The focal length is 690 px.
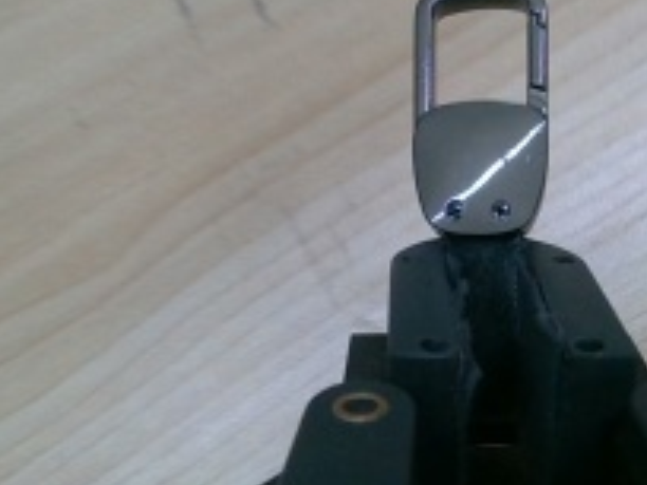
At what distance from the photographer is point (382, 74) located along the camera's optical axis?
0.20 metres

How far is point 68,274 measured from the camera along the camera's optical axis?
20.2 centimetres

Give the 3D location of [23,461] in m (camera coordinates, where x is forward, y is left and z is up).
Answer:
(0.190, 0.078, -0.058)

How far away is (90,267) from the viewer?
201 millimetres

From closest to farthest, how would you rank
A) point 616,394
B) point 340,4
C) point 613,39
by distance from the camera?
point 616,394 → point 613,39 → point 340,4

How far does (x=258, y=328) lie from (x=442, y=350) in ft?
0.36

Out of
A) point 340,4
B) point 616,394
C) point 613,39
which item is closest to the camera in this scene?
point 616,394

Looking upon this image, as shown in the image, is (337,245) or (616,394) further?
(337,245)

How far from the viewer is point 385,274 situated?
0.18 meters

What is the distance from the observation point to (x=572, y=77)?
18.5 cm

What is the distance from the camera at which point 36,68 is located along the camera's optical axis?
0.22 m

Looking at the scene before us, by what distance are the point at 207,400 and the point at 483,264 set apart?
102mm

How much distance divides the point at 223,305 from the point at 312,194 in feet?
0.13

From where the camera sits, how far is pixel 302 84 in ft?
0.66

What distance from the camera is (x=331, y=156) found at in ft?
0.64

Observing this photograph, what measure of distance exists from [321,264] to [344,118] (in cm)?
4.2

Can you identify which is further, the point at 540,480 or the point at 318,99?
the point at 318,99

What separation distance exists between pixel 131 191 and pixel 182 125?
0.94 inches

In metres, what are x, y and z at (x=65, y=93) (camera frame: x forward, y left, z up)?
(0.219, 0.076, 0.045)

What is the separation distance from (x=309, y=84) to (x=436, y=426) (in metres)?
0.14

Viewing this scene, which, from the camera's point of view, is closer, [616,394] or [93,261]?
[616,394]

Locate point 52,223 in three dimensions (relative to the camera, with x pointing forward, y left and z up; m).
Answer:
(0.207, 0.076, 0.005)

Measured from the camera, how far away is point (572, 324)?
3.16 inches
